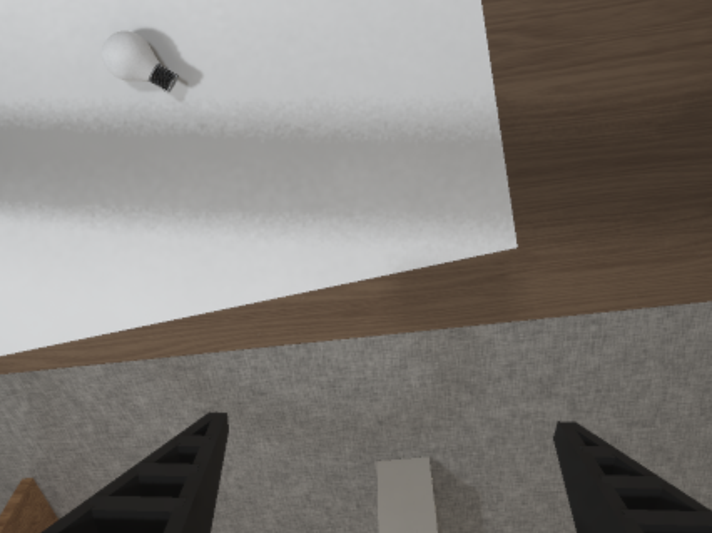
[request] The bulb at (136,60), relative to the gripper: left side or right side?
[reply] I'm going with left.
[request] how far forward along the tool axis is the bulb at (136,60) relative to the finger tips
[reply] 22.9 centimetres ahead.
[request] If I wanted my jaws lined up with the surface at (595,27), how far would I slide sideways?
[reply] Close to 12.2 centimetres to the right.
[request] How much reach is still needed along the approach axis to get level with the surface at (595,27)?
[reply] That'd be 24.9 centimetres.
